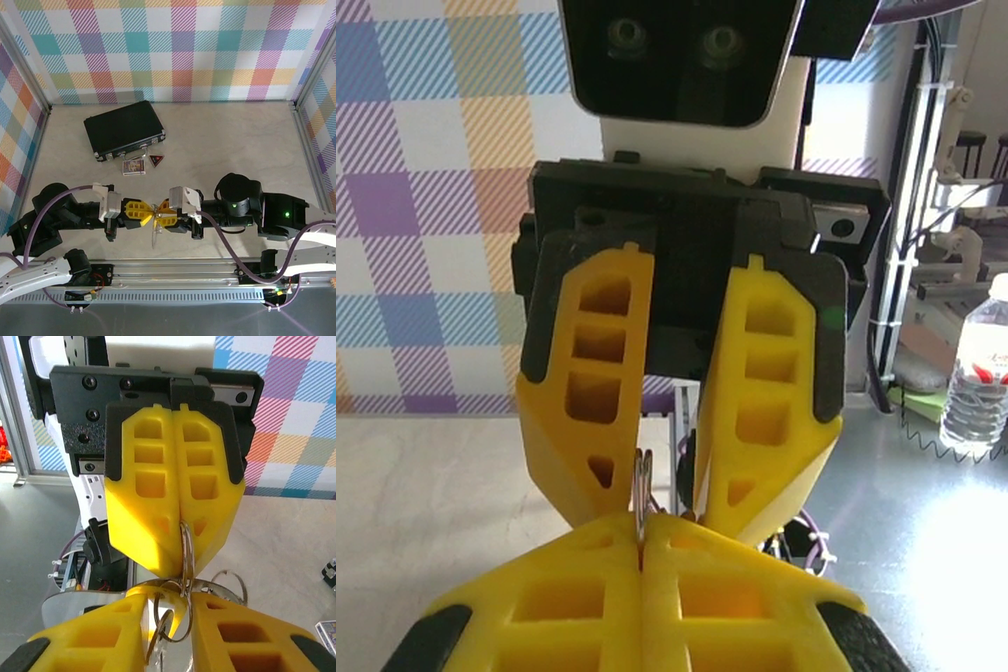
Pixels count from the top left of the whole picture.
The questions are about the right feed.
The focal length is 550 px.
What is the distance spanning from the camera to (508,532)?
59.3 centimetres

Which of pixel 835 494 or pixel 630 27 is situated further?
pixel 835 494

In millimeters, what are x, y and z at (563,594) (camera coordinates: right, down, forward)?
(-14, 34, 72)

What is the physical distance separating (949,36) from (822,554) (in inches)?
22.46

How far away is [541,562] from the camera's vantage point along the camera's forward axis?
0.239ft

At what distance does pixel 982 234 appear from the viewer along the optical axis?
120.4 centimetres

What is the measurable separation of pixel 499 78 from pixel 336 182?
0.271m

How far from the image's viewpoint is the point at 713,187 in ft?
0.466

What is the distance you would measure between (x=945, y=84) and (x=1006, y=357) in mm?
315

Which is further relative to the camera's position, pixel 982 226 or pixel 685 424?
pixel 982 226

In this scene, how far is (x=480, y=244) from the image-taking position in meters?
0.757

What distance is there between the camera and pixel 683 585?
0.071 m

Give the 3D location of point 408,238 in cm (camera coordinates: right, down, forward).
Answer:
(-37.3, -13.7, 75.1)

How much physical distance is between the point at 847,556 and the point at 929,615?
8.5 centimetres

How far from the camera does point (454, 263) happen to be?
2.520ft

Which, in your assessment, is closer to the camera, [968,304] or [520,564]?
[520,564]

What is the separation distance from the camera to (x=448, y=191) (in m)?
0.721
